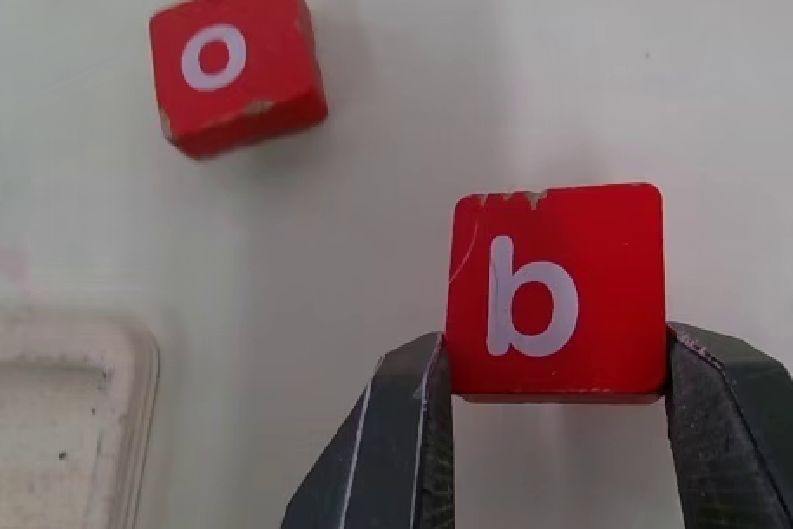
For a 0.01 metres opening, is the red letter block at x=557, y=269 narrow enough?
no

